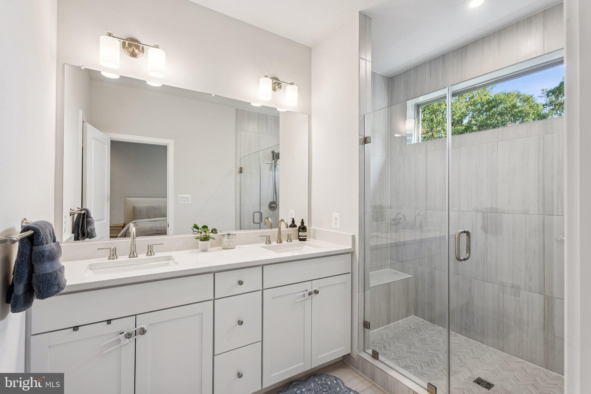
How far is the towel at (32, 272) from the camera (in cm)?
96.0
